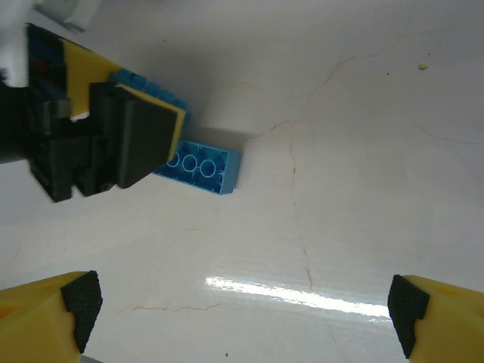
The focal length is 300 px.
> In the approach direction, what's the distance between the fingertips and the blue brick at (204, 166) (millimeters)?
128 millimeters
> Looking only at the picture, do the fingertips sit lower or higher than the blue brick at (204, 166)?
Lower
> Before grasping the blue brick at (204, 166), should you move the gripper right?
No
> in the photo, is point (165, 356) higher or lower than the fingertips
Lower
